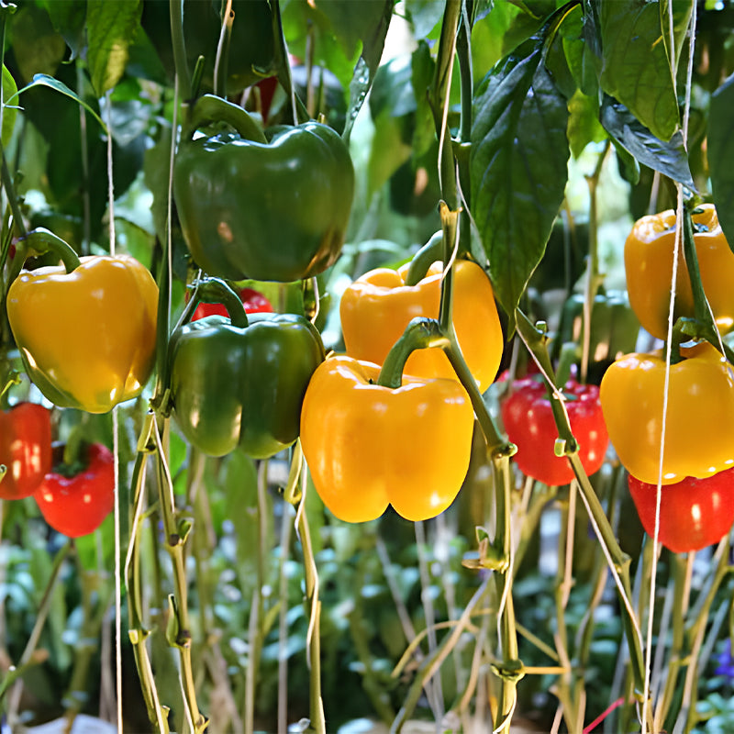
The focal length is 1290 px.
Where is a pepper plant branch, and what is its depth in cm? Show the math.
Position in the image: (587, 494)
Edges: (518, 309), (642, 689)
Size in the image = √((642 − 518)² + (689 − 309)²) = 400 px
Actual size ≈ 23.0 cm
Depth = focal length × actual size / size in the image = 1290 × 23.0 / 400 = 74.2 cm
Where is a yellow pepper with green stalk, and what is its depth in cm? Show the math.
Position in the image: (85, 326)
Edges: (47, 230), (113, 406)
Size in the image = √((113 − 47)² + (406 − 230)²) = 188 px
Actual size ≈ 10.3 cm
Depth = focal length × actual size / size in the image = 1290 × 10.3 / 188 = 70.7 cm
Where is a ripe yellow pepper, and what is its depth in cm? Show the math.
Position in the image: (383, 440)
Edges: (301, 411), (466, 470)
Size in the image = √((466 − 301)² + (470 − 411)²) = 175 px
Actual size ≈ 9.0 cm
Depth = focal length × actual size / size in the image = 1290 × 9.0 / 175 = 66.3 cm
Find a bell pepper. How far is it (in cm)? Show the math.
Position in the image: (261, 196)
Edges: (177, 154), (344, 235)
Size in the image = √((344 − 177)² + (235 − 154)²) = 186 px
Actual size ≈ 9.5 cm
Depth = focal length × actual size / size in the image = 1290 × 9.5 / 186 = 65.9 cm
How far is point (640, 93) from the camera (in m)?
0.647
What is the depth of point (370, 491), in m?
0.669
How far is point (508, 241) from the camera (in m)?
0.667
